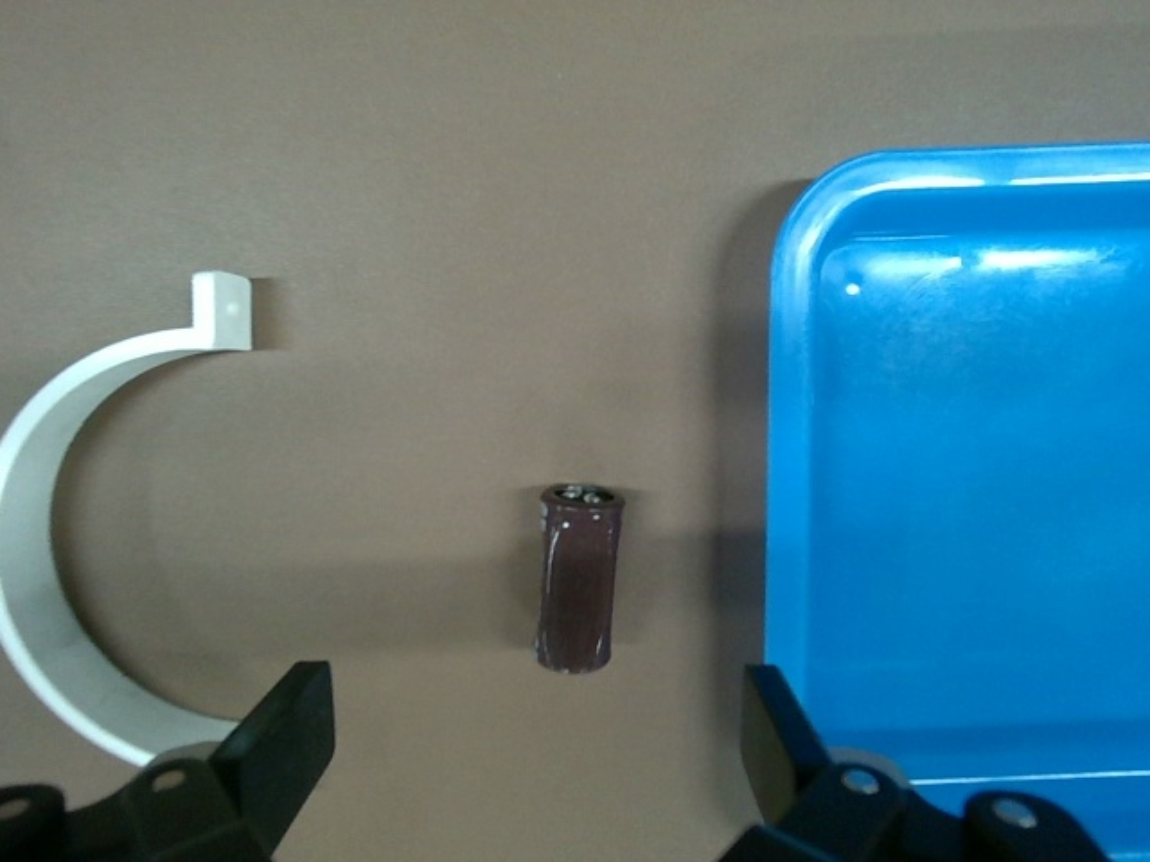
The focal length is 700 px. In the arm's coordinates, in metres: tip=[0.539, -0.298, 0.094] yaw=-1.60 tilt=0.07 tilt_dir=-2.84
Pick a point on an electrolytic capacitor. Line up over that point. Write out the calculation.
Electrolytic capacitor: pixel (581, 579)
Where the gripper would land: (546, 584)
Error right in the image ~ 0.012 m
Error up in the image ~ 0.002 m
Image right, in the arm's axes = (cos(yaw), sin(yaw)) = (cos(-1.60), sin(-1.60)) = (-0.029, -1.000)
Image up, in the arm's axes = (-sin(yaw), cos(yaw)) = (1.000, -0.029)
Move = error right * image right + error up * image up = 0.012 * (-0.029, -1.000) + 0.002 * (1.000, -0.029) = (0.002, -0.012) m
New position = tip + move = (0.539, -0.298) + (0.002, -0.012) = (0.541, -0.310) m
Distance to move = sqrt(0.002**2 + (-0.012)**2) = 0.012 m
Already lined up (within 0.02 m)? 0.012 < 0.02, so yes
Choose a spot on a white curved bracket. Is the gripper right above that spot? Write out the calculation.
White curved bracket: pixel (26, 537)
Where the gripper would land: (546, 584)
Error right in the image ~ -0.187 m
Error up in the image ~ 0.017 m
Image right, in the arm's axes = (cos(yaw), sin(yaw)) = (cos(-1.60), sin(-1.60)) = (-0.029, -1.000)
Image up, in the arm's axes = (-sin(yaw), cos(yaw)) = (1.000, -0.029)
Move = error right * image right + error up * image up = -0.187 * (-0.029, -1.000) + 0.017 * (1.000, -0.029) = (0.022, 0.187) m
New position = tip + move = (0.539, -0.298) + (0.022, 0.187) = (0.561, -0.111) m
Distance to move = sqrt(0.022**2 + 0.187**2) = 0.188 m
Lined up (within 0.02 m)? 0.188 >= 0.02, so no
